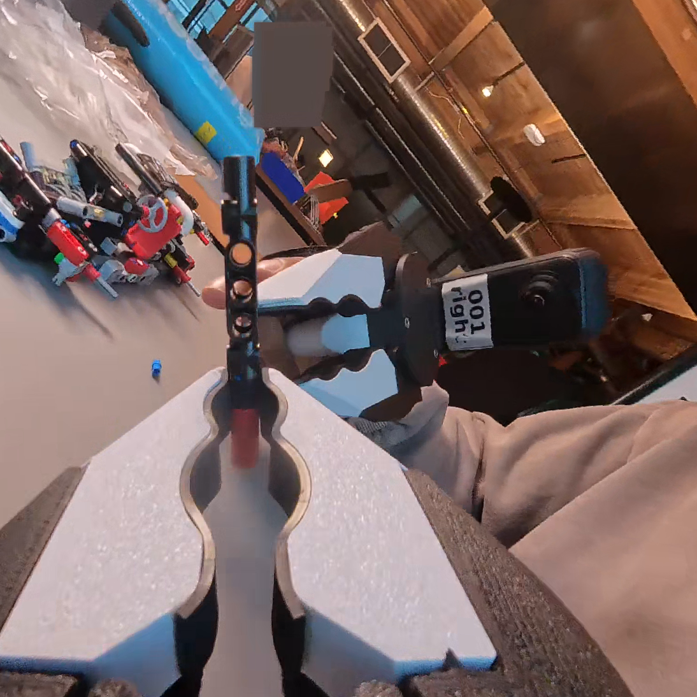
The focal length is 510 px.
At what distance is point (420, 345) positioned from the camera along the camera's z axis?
0.967ft

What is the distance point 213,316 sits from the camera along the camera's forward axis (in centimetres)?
48.0

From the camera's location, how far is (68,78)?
1.421 ft

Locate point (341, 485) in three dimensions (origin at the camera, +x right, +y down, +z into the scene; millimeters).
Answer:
(-2, 25, 91)

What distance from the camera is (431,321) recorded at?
0.31 meters

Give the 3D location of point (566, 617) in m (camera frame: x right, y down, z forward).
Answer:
(0.029, 0.037, 0.073)

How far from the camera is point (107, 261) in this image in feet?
1.03

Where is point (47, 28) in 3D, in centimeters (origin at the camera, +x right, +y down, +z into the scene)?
(-25.3, -26.3, 42.8)

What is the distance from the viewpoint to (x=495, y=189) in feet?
13.67

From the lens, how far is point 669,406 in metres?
0.47

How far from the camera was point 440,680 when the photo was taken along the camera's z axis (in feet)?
0.20

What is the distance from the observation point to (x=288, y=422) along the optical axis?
10.8 cm
